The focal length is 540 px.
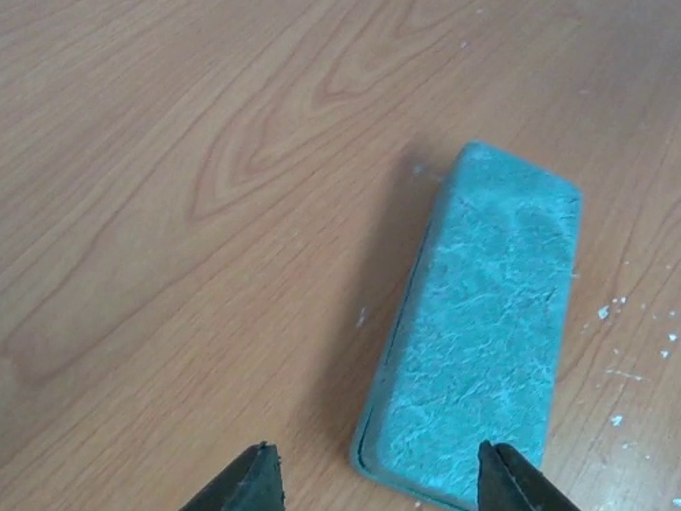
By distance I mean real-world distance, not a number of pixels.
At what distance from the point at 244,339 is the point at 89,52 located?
0.525ft

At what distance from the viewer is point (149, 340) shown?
0.217 m

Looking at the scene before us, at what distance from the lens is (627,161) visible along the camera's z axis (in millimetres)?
324

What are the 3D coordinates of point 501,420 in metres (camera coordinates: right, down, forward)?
(0.062, 0.063, 0.199)

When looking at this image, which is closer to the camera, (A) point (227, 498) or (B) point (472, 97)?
(A) point (227, 498)

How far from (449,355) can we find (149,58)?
0.205 meters

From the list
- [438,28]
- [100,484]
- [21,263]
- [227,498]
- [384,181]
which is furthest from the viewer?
[438,28]

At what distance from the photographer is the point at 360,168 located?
27.5 cm

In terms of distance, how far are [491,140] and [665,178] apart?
121 mm

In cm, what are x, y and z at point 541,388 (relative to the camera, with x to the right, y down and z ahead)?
(8.1, 5.4, 20.8)

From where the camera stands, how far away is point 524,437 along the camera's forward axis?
0.648ft

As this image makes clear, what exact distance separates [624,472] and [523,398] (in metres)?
0.085

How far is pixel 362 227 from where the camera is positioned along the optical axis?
0.261m

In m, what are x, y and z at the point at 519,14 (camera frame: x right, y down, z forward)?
(0.120, -0.161, 0.356)

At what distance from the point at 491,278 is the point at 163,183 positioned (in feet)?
0.499

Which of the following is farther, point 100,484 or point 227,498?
point 100,484

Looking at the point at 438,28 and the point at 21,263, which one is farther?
the point at 438,28

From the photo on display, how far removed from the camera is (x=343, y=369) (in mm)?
230

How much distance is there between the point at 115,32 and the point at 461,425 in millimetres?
247

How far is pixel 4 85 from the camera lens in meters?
0.249

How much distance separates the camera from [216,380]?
0.217 m

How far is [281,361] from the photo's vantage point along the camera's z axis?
22.6 centimetres

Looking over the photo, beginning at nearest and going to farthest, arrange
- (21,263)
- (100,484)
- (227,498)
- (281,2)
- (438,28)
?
(227,498) < (100,484) < (21,263) < (281,2) < (438,28)
